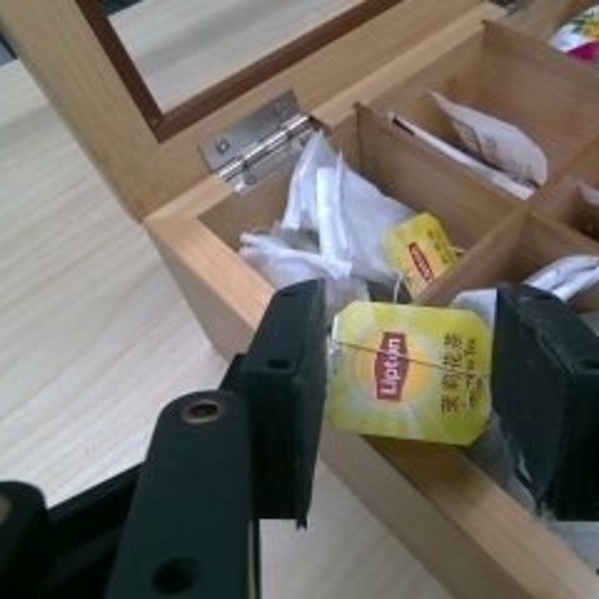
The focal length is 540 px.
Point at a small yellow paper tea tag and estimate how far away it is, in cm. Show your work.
Pixel: (410, 370)
Endpoints: (332, 364), (488, 379)
Size in pixels = √((488 - 332)² + (379 - 364)²) = 157 px
Physical size ≈ 2.9 cm
Distance = focal length · physical size / size in pixels = 540 · 2.9 / 157 = 10.0 cm
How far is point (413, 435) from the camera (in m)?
0.10
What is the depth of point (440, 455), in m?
0.10
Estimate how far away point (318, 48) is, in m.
0.18
